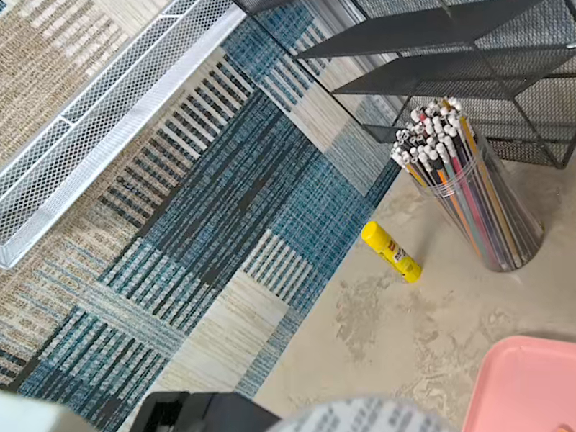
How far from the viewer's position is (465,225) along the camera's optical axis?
0.487 metres

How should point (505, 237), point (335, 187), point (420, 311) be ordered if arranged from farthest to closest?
1. point (335, 187)
2. point (420, 311)
3. point (505, 237)

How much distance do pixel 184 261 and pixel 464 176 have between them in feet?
1.433

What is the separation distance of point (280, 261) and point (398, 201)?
0.681ft

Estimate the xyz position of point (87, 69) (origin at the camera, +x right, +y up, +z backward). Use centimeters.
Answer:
(-23.1, 16.8, -65.2)

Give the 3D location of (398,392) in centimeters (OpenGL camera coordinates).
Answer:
(12.6, -18.3, -54.1)

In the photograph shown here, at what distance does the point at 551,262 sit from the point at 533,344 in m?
0.092

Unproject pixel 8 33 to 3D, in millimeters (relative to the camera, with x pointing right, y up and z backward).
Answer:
(-297, 192, -617)

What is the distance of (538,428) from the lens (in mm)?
394

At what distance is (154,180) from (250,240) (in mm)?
158

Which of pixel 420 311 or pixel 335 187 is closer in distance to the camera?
pixel 420 311

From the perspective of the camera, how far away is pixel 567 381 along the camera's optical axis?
39.5cm

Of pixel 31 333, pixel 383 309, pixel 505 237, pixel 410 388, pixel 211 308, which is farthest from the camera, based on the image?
pixel 211 308

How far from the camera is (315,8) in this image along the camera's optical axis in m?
0.742

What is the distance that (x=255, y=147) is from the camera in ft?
2.471

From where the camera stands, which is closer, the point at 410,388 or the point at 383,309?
the point at 410,388

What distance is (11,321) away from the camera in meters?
0.671

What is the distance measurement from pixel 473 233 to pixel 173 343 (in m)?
0.460

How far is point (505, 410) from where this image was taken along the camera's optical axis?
0.426 meters

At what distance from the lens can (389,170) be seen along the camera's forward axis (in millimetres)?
858

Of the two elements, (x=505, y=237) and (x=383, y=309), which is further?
(x=383, y=309)

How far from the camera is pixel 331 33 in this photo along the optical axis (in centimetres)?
76.0

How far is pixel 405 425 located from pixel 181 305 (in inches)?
27.20
